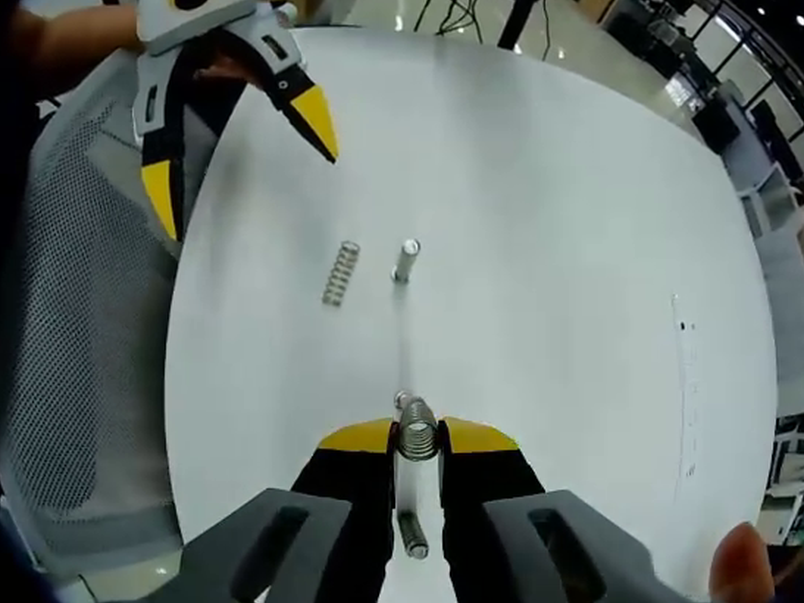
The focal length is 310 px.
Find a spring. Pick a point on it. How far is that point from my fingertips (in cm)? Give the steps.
Where the fingertips would meet: at (416, 430), depth ≈ 12.5 cm
Spring: at (347, 255), depth ≈ 24.9 cm
Forward = object depth - fingertip depth = 24.9 - 12.5 = 12.4 cm
Right of the fingertips ≈ -5.3 cm
Down from the fingertips ≈ -8.8 cm
Total distance = √(forward² + right² + down²) = √(12.4² + (-5.3)² + (-8.8)²) = 16.1 cm
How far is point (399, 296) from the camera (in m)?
0.248
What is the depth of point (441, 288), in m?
0.256
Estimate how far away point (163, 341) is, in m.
0.235
